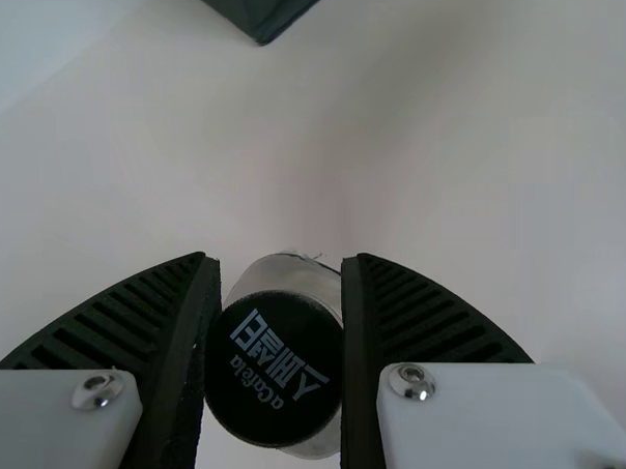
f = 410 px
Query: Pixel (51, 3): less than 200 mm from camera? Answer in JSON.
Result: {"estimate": false}
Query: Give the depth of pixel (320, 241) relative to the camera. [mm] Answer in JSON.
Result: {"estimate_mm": 333}
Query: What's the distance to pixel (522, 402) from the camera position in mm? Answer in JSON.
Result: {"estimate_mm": 65}
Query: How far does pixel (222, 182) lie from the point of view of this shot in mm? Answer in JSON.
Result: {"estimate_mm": 352}
